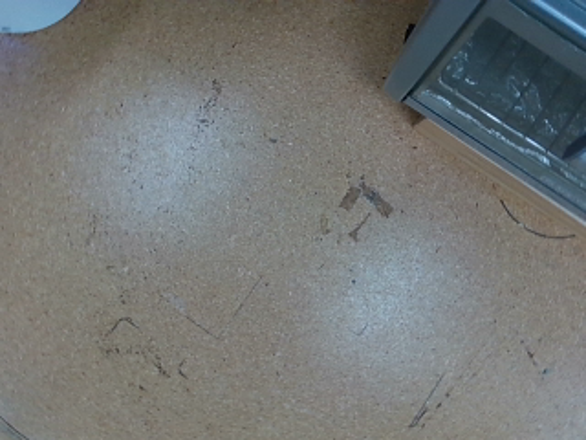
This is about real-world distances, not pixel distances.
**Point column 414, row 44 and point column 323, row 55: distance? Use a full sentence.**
In the real scene, point column 414, row 44 and point column 323, row 55 are separated by 18 centimetres, point to point.

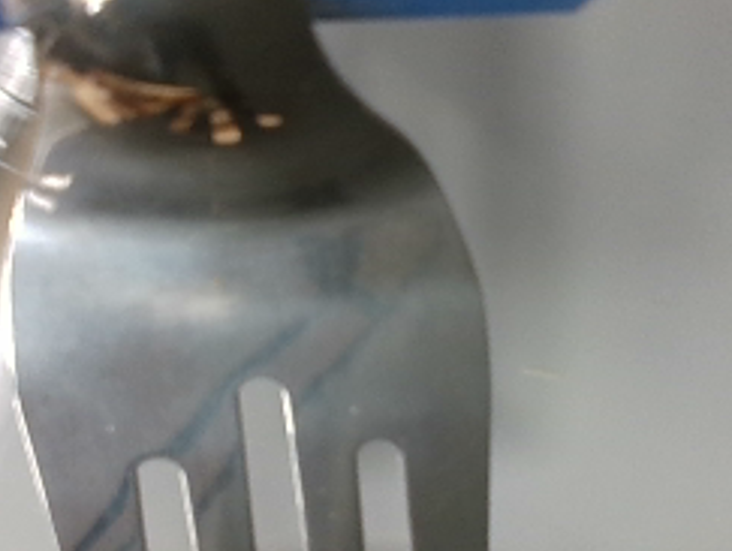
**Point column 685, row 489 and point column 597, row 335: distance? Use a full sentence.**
In the real scene, point column 685, row 489 and point column 597, row 335 are separated by 5 centimetres, point to point.

